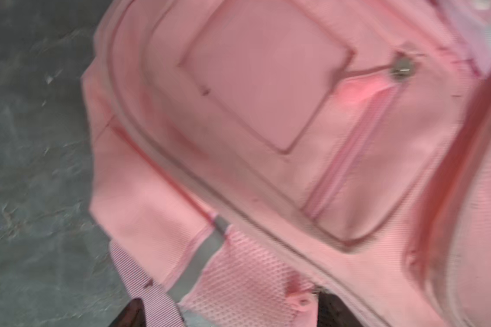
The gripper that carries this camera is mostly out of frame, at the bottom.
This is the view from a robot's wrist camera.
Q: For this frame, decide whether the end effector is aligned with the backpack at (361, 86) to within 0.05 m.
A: no
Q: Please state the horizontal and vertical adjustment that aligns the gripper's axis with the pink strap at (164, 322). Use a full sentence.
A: It's 5.3 cm left and 11.8 cm down in the gripper's frame.
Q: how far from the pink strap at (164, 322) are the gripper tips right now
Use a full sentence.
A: The pink strap at (164, 322) sits 15.3 cm from the gripper's fingertips.
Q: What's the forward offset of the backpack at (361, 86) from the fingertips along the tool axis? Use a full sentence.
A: Along the tool axis, the backpack at (361, 86) sits beyond the tool tip by 10.5 cm.
